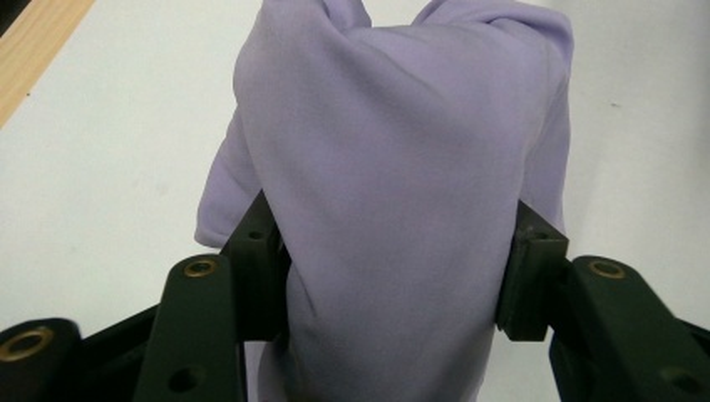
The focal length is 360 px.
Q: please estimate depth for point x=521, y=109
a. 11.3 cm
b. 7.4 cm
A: b.
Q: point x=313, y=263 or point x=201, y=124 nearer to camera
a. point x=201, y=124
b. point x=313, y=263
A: b.
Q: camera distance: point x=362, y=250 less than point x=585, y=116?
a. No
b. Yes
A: b.
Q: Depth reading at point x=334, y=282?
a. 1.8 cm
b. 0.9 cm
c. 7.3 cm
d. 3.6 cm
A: c.
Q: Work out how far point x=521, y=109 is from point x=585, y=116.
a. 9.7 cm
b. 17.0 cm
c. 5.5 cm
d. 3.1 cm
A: b.
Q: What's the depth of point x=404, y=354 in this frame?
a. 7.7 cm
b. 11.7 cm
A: a.
